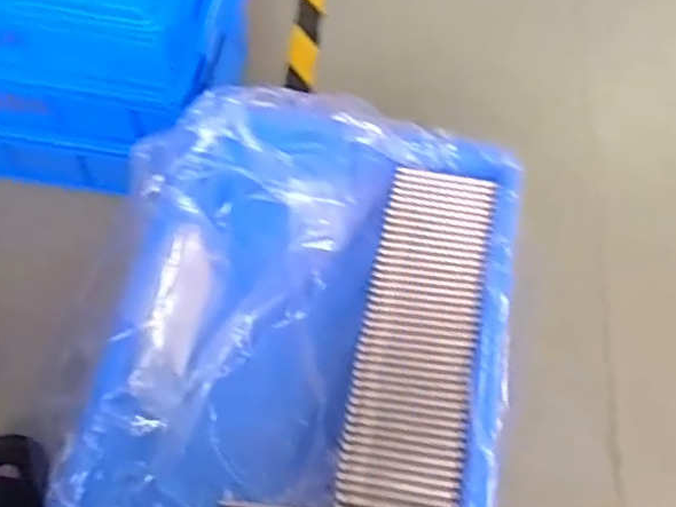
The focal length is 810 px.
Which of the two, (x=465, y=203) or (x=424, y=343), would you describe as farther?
(x=465, y=203)

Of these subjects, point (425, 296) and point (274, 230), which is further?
point (274, 230)

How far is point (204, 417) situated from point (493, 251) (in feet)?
0.94

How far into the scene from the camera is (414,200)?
2.458ft

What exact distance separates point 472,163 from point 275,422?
29.4 centimetres

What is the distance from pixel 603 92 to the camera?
207.1cm

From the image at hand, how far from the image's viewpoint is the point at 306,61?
1.19 m

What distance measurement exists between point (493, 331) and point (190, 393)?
263 mm

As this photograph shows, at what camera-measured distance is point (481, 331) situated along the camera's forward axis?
2.166 feet

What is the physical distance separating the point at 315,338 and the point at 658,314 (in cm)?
123.1

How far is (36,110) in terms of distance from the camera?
3.218 feet

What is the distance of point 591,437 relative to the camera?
0.92m

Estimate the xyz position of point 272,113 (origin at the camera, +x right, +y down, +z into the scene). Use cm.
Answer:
(-5.8, -12.5, 74.0)

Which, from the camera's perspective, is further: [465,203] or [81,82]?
[81,82]

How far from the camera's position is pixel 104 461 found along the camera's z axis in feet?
1.98

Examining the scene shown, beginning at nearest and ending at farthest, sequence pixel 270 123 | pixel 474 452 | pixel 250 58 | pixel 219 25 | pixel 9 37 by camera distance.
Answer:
pixel 474 452 < pixel 270 123 < pixel 9 37 < pixel 219 25 < pixel 250 58

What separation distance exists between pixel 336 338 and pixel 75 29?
0.43 metres

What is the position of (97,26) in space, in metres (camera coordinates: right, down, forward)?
(-0.244, -0.232, 0.860)

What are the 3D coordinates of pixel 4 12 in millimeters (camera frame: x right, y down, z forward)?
(-343, -249, 875)

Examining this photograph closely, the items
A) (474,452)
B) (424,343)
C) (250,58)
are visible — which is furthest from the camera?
(250,58)

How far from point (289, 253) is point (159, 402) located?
0.701 ft

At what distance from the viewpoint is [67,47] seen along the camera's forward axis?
89.7 centimetres

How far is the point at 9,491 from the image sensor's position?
834mm
